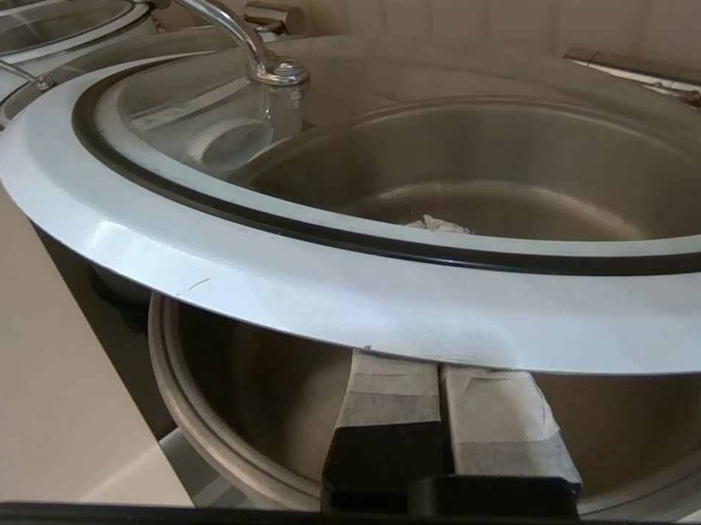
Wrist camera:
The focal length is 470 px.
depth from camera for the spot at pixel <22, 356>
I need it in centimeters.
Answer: 38 cm.
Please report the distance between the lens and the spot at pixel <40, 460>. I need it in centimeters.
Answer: 30 cm.
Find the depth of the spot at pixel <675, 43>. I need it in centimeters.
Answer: 31 cm.
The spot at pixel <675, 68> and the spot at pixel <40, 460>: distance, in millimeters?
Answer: 505 mm.
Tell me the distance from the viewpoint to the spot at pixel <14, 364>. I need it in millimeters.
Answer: 372 mm.
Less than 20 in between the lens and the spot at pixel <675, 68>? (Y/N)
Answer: Y.
